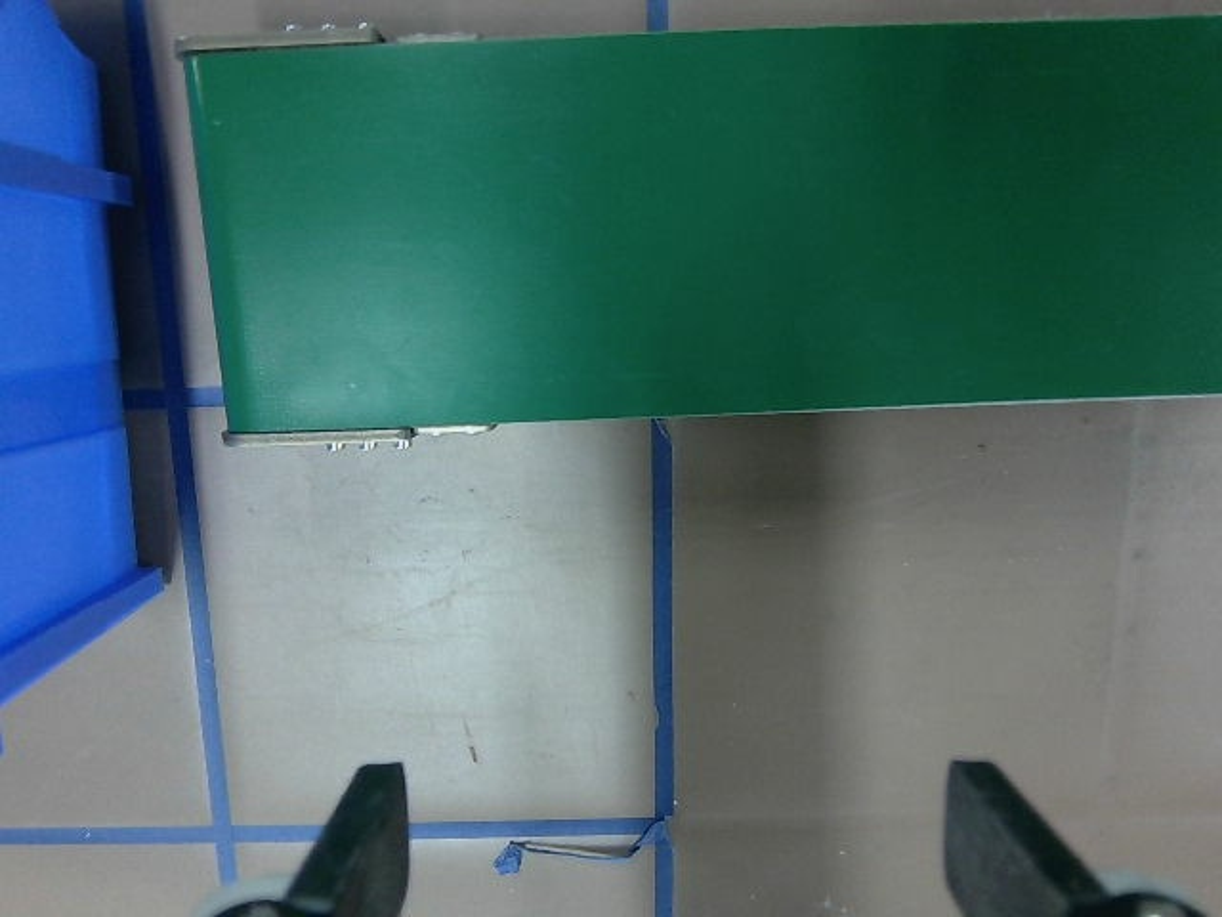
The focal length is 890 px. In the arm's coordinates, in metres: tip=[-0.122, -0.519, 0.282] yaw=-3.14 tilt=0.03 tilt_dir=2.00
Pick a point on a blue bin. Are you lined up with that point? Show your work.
Blue bin: at (73, 581)
Where the gripper would land: (638, 496)
Error right in the picture ≈ -0.252 m
Error up in the picture ≈ -0.022 m
Picture right, in the arm's axes = (cos(yaw), sin(yaw)) = (cos(-3.14), sin(-3.14)) = (-1.000, -0.002)
Picture up, in the arm's axes = (-sin(yaw), cos(yaw)) = (0.002, -1.000)
Move = error right × picture right + error up × picture up = -0.252 × (-1.000, -0.002) + (-0.022) × (0.002, -1.000) = (0.252, 0.023) m
Target = tip + move = (-0.122, -0.519) + (0.252, 0.023) = (0.130, -0.496) m
Length of the move = √(0.252² + 0.023²) = 0.253 m
Lined up (within 0.02 m)? 0.253 ≥ 0.02, so no
